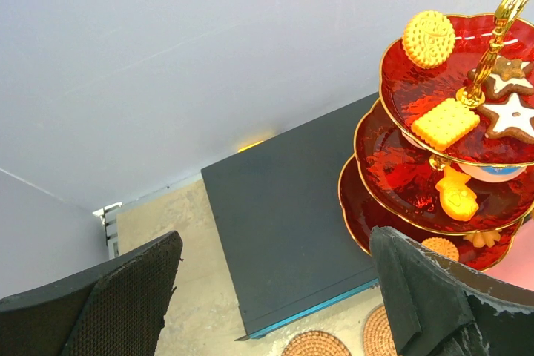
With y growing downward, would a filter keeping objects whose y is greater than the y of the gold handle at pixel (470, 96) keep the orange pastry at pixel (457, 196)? yes
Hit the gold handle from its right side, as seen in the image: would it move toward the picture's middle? yes
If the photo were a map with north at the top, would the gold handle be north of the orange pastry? yes
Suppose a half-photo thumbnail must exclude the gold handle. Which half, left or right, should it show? left
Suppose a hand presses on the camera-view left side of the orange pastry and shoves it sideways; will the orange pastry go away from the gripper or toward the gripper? away from the gripper
